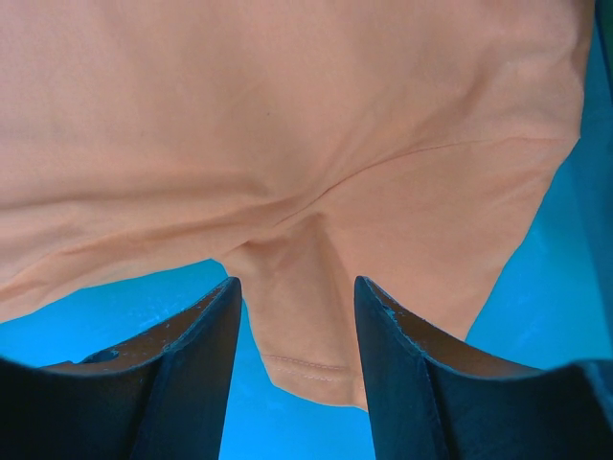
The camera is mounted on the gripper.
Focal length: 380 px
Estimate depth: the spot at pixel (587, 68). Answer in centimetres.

18.7 cm

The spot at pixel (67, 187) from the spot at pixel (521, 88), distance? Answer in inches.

9.8 in

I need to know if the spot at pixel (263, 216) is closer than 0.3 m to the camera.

Yes

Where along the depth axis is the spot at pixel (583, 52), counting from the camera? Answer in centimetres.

17.7 cm

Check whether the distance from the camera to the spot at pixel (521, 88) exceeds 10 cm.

Yes

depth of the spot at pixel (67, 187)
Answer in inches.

8.5 in

